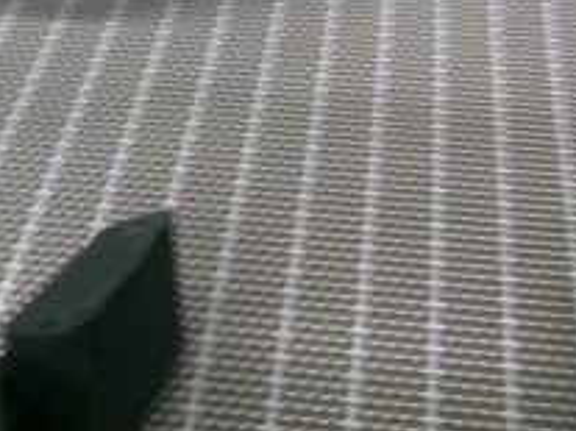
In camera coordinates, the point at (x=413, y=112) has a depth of 0.127 metres.
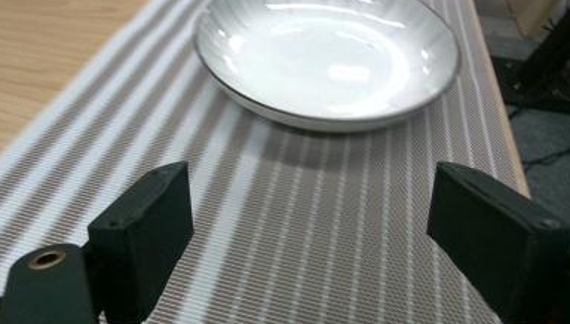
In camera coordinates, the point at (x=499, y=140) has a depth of 0.211 metres.
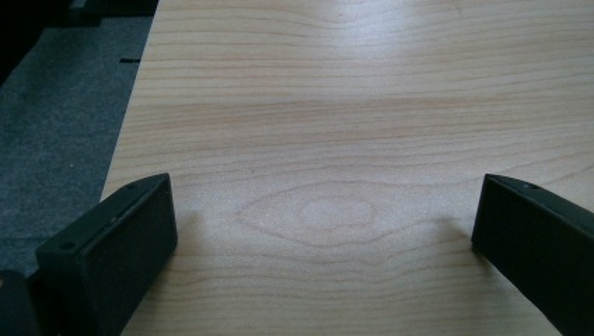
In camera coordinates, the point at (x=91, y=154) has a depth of 0.872 metres.
